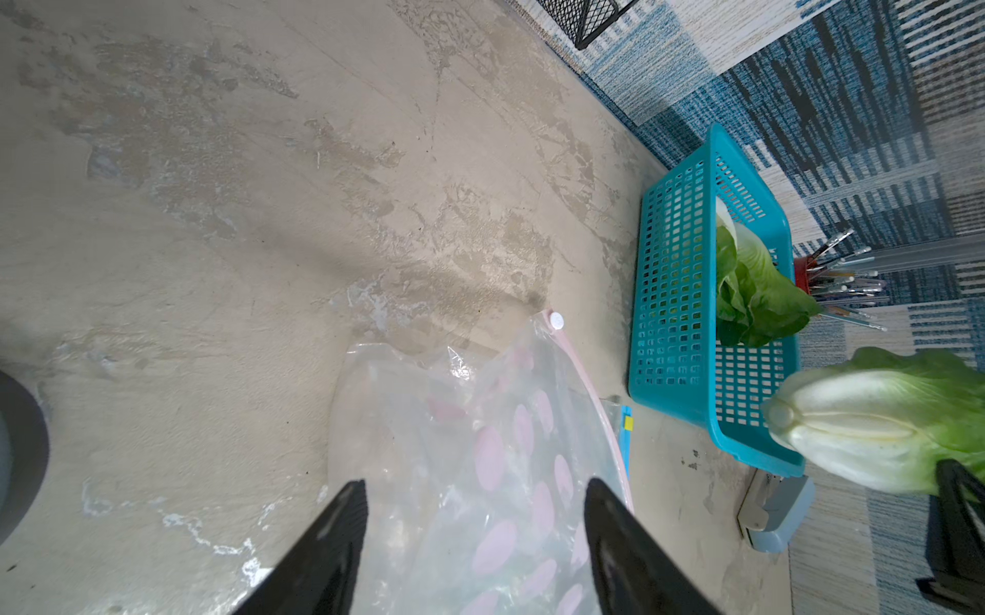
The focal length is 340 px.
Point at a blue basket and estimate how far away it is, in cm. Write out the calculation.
Pixel: (675, 357)
Endpoints: (703, 145), (717, 445)
Apparent size = sqrt((717 - 703)^2 + (445 - 145)^2) = 300 px
Real size ≈ 31.5 cm
Distance = focal length * real size / apparent size = 340 * 31.5 / 300 = 35.7 cm
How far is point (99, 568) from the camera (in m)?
0.163
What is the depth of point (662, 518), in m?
0.415
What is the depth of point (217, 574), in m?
0.185
